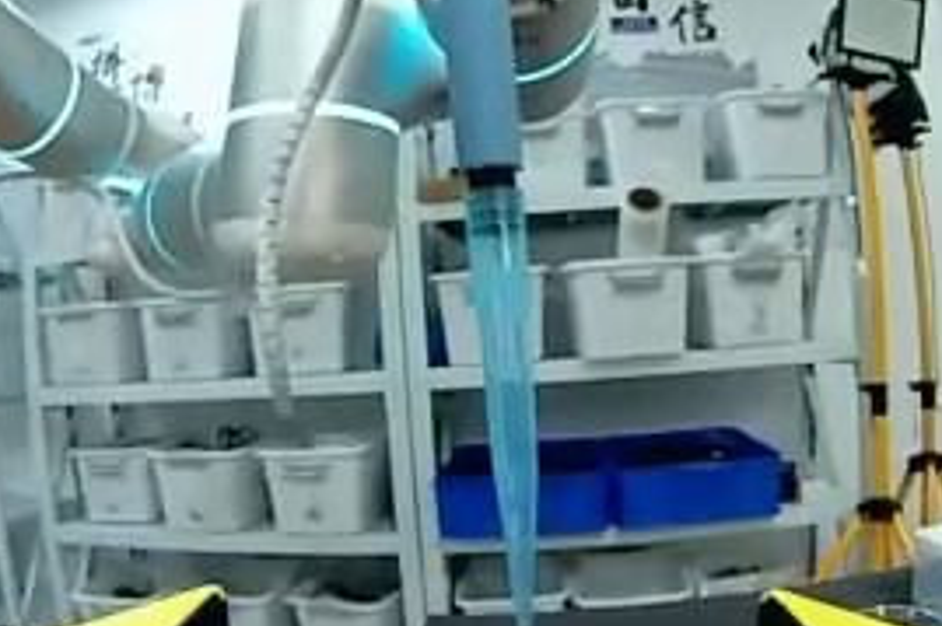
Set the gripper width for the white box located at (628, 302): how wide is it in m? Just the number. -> 0.27
